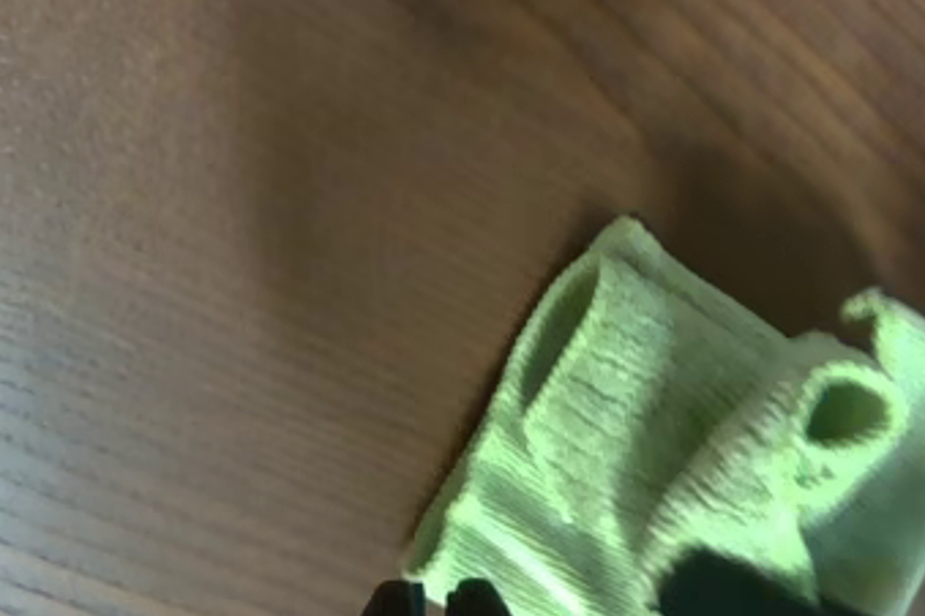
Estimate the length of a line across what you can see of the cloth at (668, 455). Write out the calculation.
Actual size ~ 11.0 cm
Endpoints: (507, 363), (912, 594)
Size in pixels = sqrt((912 - 507)**2 + (594 - 363)**2) = 466 px
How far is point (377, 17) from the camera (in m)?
0.22
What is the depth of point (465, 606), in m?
0.08
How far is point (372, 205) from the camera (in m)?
0.22
